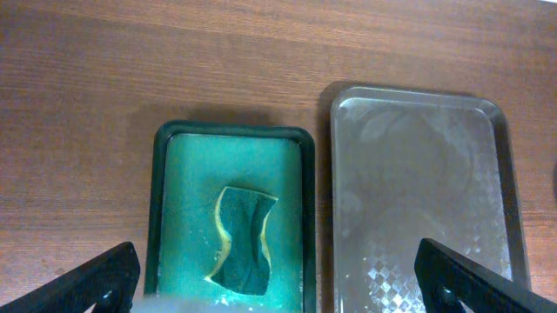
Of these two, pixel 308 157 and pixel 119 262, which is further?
pixel 308 157

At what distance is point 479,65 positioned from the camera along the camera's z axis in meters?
0.487

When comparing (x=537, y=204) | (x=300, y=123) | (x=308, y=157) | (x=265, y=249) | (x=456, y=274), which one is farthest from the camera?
(x=537, y=204)

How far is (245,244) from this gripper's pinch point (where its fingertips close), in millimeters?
245

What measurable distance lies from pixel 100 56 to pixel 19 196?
0.193 m

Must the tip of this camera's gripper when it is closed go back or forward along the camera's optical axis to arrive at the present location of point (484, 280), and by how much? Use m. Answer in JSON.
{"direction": "back", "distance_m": 0.029}

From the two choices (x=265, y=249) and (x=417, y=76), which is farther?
(x=417, y=76)

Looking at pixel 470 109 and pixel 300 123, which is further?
pixel 470 109

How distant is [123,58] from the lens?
36.9cm

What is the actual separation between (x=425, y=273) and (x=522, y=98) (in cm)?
57.1

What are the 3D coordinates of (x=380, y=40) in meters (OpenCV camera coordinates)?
(0.164, -0.190, 0.455)

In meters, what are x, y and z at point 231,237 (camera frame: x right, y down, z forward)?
(-0.055, 0.093, 0.328)

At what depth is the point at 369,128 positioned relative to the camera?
1.377ft

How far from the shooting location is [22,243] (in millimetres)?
308

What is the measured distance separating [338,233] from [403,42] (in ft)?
1.084

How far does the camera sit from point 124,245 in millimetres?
89

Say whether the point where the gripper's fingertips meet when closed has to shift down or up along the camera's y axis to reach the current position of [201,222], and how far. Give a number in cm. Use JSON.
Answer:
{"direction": "down", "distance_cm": 4.6}

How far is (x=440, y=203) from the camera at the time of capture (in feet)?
1.373

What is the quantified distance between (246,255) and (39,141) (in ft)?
0.917

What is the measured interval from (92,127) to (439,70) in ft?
1.713

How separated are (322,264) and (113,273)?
32.2cm

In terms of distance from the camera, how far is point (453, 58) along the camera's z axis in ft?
1.571

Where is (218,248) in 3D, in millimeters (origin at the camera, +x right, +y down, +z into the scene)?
(-74, 110, 343)

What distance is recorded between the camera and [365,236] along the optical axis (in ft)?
1.266

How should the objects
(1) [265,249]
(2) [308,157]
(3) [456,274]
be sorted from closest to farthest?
(3) [456,274]
(1) [265,249]
(2) [308,157]

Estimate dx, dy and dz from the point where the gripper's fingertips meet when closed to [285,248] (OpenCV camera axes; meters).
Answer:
(0.009, 0.082, 0.263)

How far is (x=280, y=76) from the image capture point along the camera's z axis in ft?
1.338
